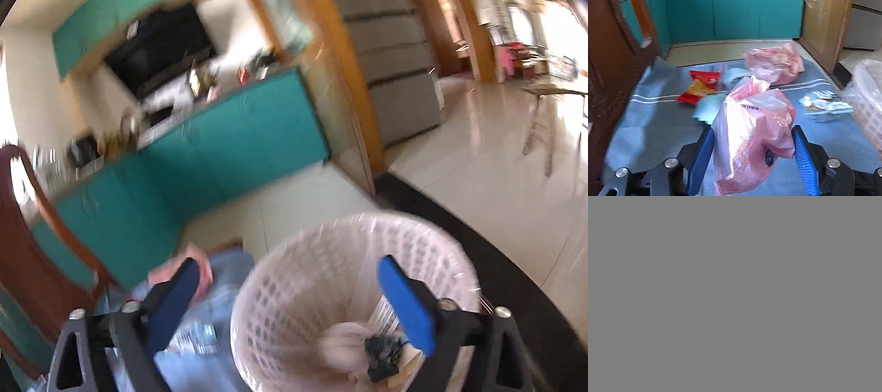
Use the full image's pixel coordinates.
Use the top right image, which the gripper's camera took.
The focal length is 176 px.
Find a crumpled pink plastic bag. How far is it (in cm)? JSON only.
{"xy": [755, 145], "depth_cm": 9.0}
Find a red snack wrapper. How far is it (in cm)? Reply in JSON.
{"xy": [699, 87], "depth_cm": 32.9}
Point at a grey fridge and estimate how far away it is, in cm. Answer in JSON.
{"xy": [870, 1], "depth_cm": 135.2}
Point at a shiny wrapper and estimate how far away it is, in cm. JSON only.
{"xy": [824, 104], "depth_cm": 25.5}
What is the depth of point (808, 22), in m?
1.497
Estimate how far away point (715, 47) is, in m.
1.555
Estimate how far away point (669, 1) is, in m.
1.292
